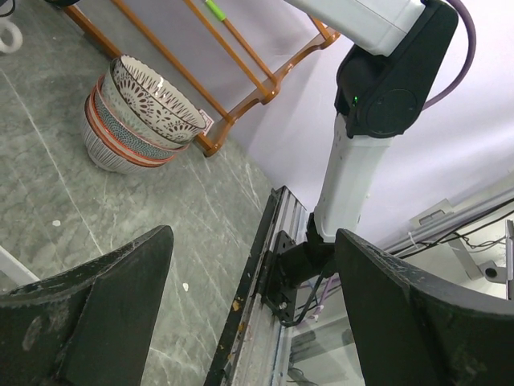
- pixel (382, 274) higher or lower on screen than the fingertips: Lower
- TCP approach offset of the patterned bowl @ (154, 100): 18 centimetres
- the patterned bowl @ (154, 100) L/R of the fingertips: Left
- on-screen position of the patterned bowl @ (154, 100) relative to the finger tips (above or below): Above
